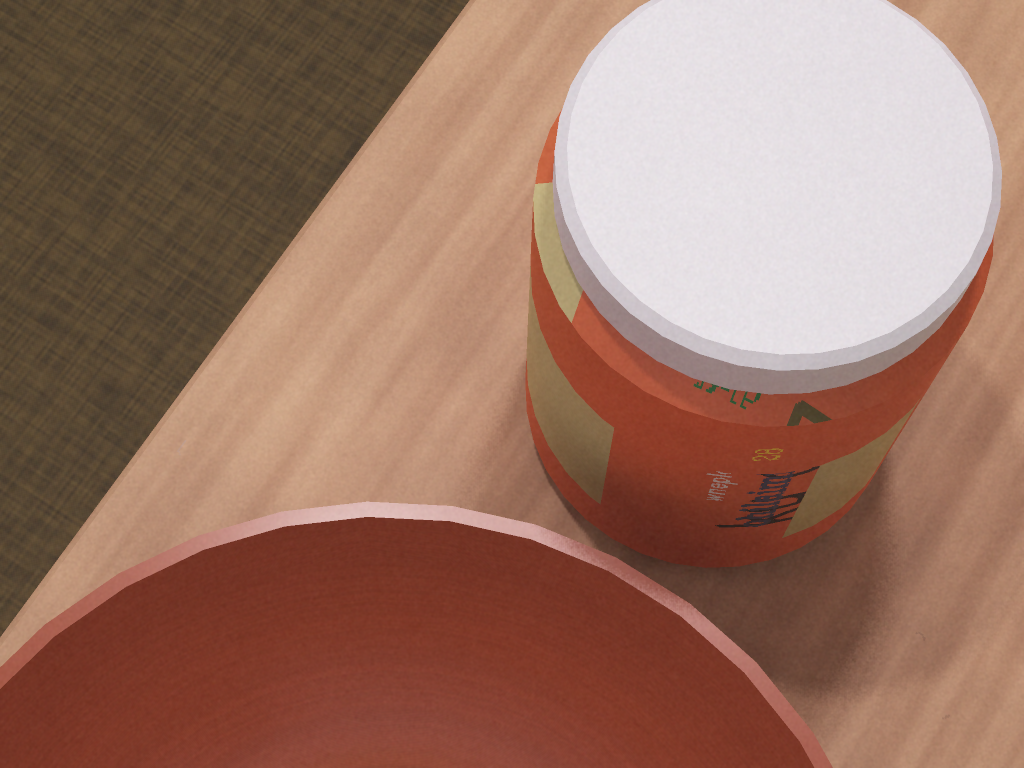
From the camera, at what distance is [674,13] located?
31.9cm

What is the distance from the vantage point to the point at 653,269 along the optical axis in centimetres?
30.2

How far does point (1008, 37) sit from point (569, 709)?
202 millimetres

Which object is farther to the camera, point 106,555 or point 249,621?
point 106,555

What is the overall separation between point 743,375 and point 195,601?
121mm

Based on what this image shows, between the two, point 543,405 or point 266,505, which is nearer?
point 543,405

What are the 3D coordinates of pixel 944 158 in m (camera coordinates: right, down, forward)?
(0.072, -0.037, 0.310)

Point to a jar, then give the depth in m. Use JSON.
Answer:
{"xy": [750, 266], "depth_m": 0.302}

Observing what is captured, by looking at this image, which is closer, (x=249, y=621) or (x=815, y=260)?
(x=815, y=260)

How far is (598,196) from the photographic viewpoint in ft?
1.006

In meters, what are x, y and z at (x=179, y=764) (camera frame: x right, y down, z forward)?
(-0.067, 0.076, 0.373)

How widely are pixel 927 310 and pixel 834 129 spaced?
0.035 metres

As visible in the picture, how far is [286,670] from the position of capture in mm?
375

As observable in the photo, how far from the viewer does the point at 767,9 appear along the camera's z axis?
0.319m

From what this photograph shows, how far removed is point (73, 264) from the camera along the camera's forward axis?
1.087 meters

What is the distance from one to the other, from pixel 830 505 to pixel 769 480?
1.52 inches

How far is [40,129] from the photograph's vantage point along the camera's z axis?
111.8 centimetres

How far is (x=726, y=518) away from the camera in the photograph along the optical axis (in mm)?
365
